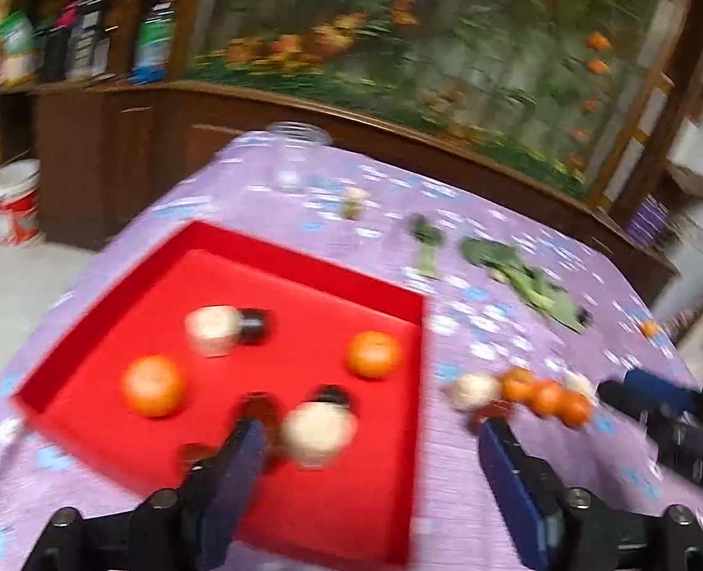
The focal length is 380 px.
- depth from camera for the surface at [514, 154]
(Unit: m) A rough figure will do.
= 1.4
- Straight-line distance, the surface at [461, 77] to the surface at [107, 500] (m)? A rough figure will do.
= 1.5
- What's the distance between the surface at [694, 280] and the surface at [514, 154] (m)? A rough figure will do.
= 1.1
- Tell me if the surface at [107, 500] is beyond 0.08 m from the camera. True or false?
= True
- Need depth of the surface at [461, 77] from the camera. (Unit: m) A rough figure will do.
= 1.2
- Quick one: the surface at [142, 269] nearer the lens than the surface at [116, 57]? True or false?
= True
